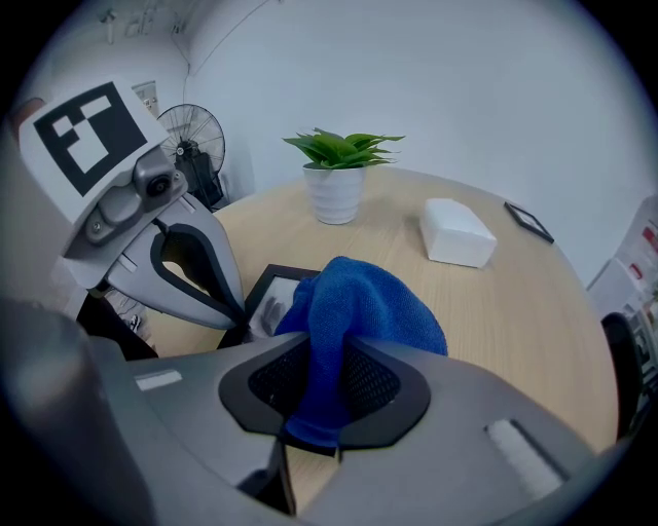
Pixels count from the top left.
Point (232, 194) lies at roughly 182 centimetres from the camera.
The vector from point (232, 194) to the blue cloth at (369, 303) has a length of 235 centimetres.
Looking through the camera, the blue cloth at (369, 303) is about 10 centimetres away.
